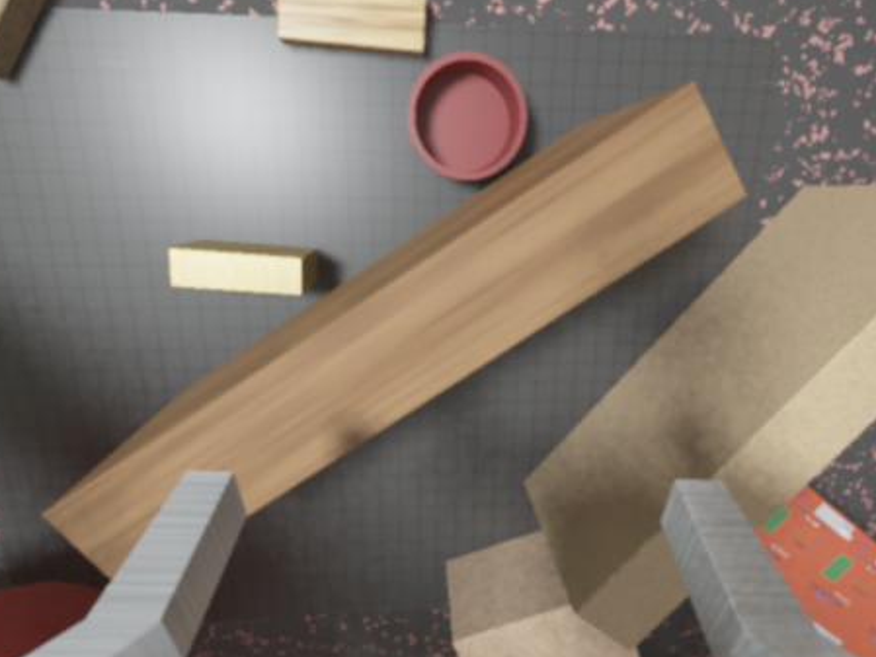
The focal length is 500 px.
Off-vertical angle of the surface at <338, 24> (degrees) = 90
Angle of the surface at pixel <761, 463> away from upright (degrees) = 90
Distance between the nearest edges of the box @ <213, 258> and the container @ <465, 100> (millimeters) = 68
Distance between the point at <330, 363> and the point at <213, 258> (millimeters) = 97
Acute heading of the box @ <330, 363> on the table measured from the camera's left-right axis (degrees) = 34
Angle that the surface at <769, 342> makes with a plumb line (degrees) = 0
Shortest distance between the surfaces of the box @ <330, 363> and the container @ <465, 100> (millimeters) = 5
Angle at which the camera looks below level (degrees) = 74
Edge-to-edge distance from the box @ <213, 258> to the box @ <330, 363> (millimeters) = 8
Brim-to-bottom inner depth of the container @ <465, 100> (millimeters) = 21
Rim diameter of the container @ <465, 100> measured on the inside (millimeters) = 46
